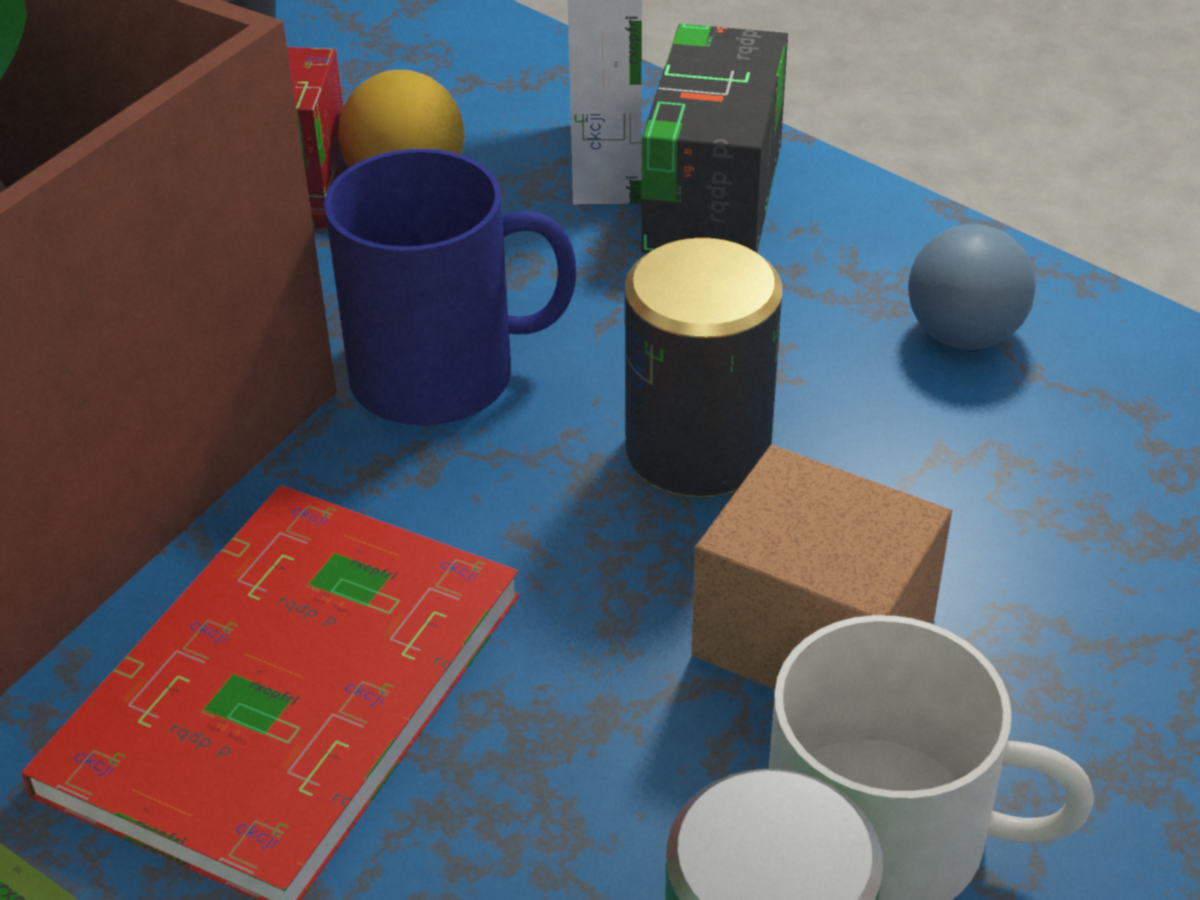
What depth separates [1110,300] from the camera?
1.023 meters

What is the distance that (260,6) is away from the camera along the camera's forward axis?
3.719 ft

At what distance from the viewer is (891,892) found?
2.356 ft

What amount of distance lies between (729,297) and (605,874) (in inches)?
10.65

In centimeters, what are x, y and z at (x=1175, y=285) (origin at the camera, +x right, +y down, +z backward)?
(72.8, -20.8, -231.9)

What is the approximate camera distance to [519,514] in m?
0.903

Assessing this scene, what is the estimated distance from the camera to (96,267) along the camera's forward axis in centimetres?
77.5

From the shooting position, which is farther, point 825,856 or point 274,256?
point 274,256

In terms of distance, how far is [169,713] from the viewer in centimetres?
79.1

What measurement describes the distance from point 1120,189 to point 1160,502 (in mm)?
1673

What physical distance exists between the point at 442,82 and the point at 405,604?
18.88 inches

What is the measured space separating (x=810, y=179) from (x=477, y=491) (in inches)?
13.00

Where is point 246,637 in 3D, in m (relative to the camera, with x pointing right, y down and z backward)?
(-0.159, 0.084, -0.823)

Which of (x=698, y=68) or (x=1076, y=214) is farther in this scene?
(x=1076, y=214)

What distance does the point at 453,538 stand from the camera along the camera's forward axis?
892 mm

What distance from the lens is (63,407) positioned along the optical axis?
2.589 ft

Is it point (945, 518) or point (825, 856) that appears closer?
point (825, 856)
